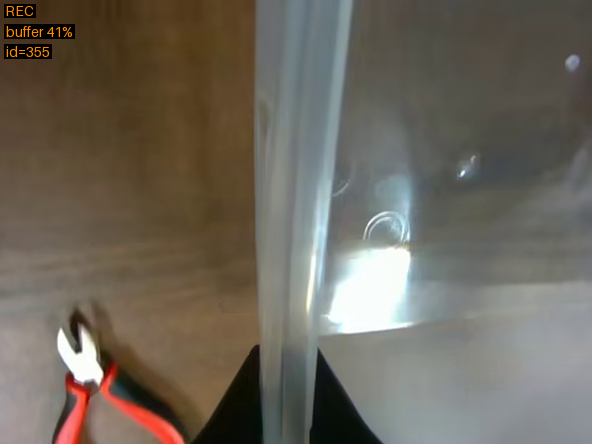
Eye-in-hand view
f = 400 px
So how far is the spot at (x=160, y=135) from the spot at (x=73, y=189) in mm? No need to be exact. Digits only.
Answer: 43
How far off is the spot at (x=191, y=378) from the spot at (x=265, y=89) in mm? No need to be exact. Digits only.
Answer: 150
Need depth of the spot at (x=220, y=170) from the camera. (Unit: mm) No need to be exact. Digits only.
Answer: 169
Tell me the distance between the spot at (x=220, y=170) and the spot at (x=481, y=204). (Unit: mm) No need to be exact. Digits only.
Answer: 125
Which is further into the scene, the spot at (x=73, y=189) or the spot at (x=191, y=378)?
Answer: spot at (x=191, y=378)
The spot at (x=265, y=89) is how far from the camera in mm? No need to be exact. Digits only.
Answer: 158
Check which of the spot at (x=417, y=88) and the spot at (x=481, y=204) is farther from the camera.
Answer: spot at (x=481, y=204)
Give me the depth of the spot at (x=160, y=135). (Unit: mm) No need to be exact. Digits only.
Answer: 160
